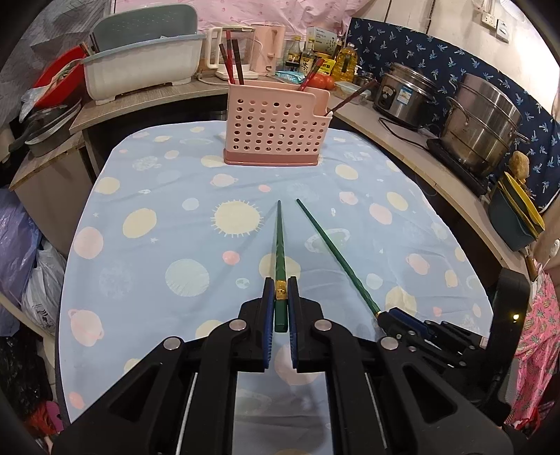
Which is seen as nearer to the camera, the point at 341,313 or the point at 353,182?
the point at 341,313

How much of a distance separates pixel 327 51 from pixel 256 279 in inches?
53.13

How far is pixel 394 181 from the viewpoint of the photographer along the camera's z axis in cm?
44.0

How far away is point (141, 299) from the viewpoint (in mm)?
184

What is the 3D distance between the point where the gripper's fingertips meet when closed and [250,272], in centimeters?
11.1

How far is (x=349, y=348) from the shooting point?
0.209ft

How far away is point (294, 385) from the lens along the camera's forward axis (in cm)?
15.9

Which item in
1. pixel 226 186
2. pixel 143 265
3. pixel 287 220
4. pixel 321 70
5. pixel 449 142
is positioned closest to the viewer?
pixel 143 265

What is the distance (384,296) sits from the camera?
0.785 feet

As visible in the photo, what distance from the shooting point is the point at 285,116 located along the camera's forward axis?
12.57 inches

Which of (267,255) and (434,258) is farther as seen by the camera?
(434,258)

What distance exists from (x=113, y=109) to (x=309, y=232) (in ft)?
1.934

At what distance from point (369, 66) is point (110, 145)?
1.358m

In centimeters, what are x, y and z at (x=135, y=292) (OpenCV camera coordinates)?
(-15.6, 7.0, 18.6)

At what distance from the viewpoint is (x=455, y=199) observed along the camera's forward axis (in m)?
0.417

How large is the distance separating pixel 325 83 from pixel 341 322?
3.136ft

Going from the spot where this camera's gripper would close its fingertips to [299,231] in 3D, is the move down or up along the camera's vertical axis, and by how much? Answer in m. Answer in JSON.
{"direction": "up", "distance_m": 0.030}

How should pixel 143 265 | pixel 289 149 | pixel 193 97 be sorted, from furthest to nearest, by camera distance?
pixel 193 97
pixel 289 149
pixel 143 265

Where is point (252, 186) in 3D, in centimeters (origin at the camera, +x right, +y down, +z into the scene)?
(-4.3, -6.4, 33.4)

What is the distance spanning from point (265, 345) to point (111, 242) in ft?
0.846

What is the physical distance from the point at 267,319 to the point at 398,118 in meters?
0.939

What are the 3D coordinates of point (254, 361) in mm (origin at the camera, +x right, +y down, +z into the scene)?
(-9, 47, 65)

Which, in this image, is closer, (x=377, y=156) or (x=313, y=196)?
(x=313, y=196)

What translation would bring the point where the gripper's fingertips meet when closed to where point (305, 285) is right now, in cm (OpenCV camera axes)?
(2.8, 3.1, 10.4)

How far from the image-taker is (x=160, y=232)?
24.5 cm

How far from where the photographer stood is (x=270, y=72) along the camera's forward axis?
0.742m

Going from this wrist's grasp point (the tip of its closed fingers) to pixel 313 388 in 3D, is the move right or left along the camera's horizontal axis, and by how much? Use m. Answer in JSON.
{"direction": "right", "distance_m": 0.031}
